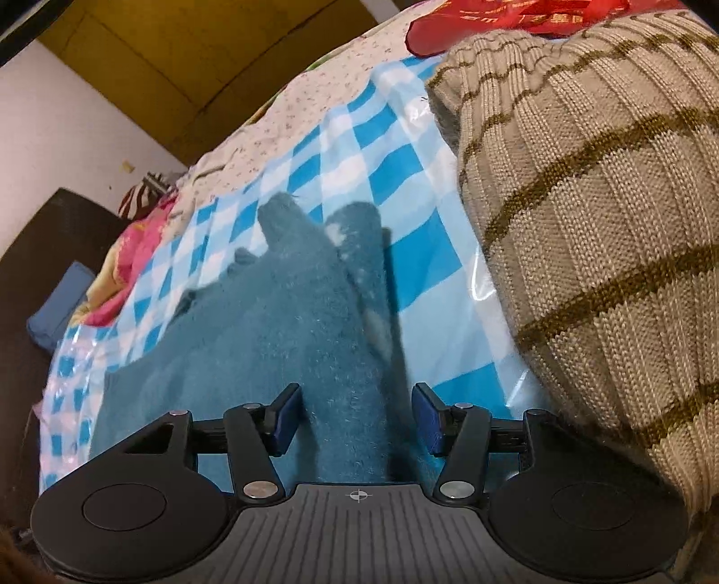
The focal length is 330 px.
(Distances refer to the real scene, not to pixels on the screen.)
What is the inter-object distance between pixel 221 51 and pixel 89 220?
1.259 m

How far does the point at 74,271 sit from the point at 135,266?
0.470 m

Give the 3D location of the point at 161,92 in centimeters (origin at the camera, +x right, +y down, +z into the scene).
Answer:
(-128.7, -141.9, 153.0)

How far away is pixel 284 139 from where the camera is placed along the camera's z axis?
1.838 ft

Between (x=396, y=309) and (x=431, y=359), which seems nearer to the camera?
(x=431, y=359)

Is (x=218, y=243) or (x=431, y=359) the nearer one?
(x=431, y=359)

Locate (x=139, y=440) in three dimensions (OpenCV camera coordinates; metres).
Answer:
(-0.055, 0.032, 0.066)

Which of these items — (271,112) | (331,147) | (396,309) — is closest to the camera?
(396,309)

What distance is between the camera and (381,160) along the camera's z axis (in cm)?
28.8

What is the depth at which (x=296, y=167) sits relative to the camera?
39.9 centimetres

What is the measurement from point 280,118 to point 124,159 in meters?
1.664

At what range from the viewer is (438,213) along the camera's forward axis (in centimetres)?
19.5

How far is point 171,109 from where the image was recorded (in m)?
1.643

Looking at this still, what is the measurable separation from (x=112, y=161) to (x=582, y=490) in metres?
2.241

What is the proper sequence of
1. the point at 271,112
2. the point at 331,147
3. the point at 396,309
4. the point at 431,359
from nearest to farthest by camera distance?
the point at 431,359
the point at 396,309
the point at 331,147
the point at 271,112

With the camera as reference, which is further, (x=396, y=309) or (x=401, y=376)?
(x=396, y=309)

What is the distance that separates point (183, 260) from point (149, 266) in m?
0.166

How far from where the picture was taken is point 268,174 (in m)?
0.447

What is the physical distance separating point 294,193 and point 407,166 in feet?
0.521

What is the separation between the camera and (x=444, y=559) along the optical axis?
0.131 ft

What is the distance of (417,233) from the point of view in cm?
20.8

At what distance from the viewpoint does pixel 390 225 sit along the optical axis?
0.768 feet

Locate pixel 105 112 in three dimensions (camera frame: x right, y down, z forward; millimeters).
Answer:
(-1684, -1315, 1414)
